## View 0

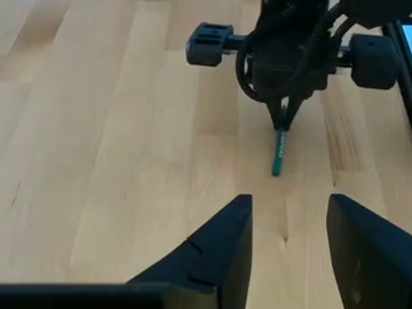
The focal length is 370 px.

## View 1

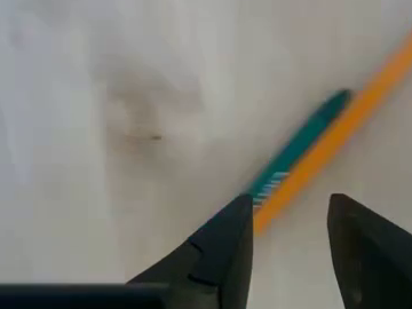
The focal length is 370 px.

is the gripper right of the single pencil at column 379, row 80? Nope.
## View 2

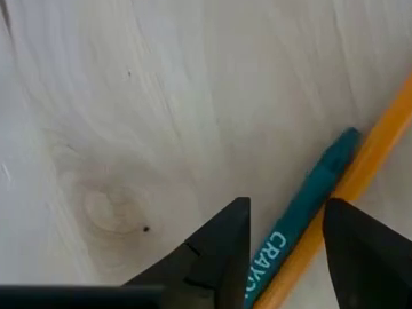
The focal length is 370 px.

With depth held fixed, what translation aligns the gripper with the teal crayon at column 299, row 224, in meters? right 0.003, down 0.003
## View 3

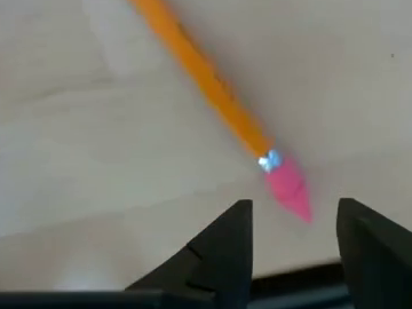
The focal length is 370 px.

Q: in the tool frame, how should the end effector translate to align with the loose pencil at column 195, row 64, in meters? left 0.029, up 0.042
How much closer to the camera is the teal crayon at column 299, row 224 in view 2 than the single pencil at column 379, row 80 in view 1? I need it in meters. 0.026
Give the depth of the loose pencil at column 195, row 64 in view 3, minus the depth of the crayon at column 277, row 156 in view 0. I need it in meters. -0.256
